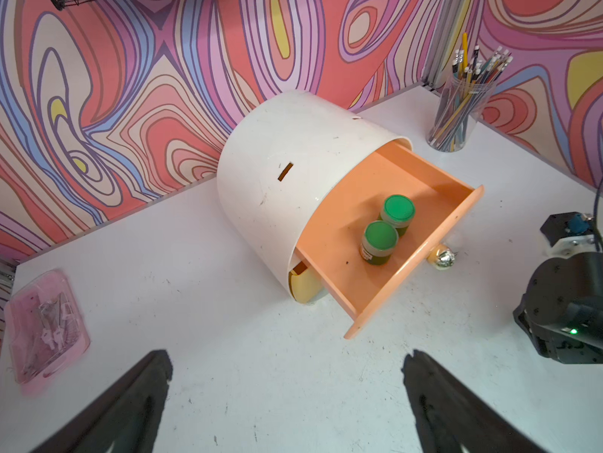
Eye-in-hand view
Input: which of the chest at column 274, row 157 and the gold knob at column 444, row 257 does the camera see from farther away
Answer in a sentence.
Output: Between the chest at column 274, row 157 and the gold knob at column 444, row 257, the object deeper in the scene is the chest.
Input: which of pixel column 69, row 407 and pixel column 94, row 107 does the camera see from farther away
Answer in a sentence.
Output: Between pixel column 69, row 407 and pixel column 94, row 107, the object deeper in the scene is pixel column 94, row 107.
Input: which of the flat pink case at column 43, row 325 and pixel column 391, row 27 does the camera see from farther away
Answer in a sentence.
Output: Between the flat pink case at column 43, row 325 and pixel column 391, row 27, the object deeper in the scene is pixel column 391, row 27.
